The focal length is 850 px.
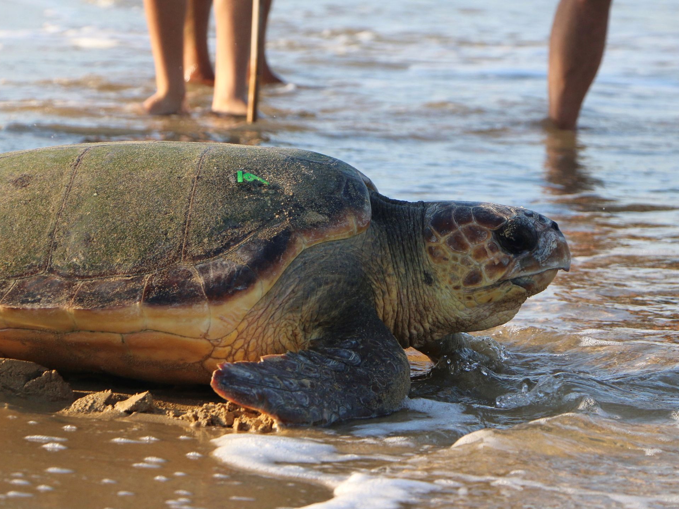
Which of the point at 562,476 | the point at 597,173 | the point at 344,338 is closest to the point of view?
the point at 562,476

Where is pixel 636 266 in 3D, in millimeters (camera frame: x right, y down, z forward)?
(1190, 48, 3463)

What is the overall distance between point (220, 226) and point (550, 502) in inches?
40.8

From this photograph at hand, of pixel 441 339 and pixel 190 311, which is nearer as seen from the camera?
pixel 190 311

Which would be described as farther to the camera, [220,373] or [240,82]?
[240,82]

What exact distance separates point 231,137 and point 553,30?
7.67 ft

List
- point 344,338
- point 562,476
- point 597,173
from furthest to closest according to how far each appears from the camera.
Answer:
1. point 597,173
2. point 344,338
3. point 562,476

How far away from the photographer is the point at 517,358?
8.47 feet

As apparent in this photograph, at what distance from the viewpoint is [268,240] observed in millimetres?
2127

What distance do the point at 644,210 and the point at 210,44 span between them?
23.3 feet

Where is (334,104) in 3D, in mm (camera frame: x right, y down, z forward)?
(-41, -1166, 6609)

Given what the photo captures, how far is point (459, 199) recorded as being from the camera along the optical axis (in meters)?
4.01

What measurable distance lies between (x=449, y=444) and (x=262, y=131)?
3431 mm

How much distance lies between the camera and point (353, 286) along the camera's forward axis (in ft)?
7.57

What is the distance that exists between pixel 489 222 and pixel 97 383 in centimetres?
116

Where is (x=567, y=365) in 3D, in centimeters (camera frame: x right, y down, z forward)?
(67, 33, 253)

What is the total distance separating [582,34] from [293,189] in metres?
3.85

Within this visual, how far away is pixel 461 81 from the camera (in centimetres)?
832

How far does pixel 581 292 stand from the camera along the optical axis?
10.4 ft

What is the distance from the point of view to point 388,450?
1.86 m

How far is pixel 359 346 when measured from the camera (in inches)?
84.3

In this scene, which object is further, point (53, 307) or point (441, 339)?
point (441, 339)

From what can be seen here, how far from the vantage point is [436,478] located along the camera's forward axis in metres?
1.71
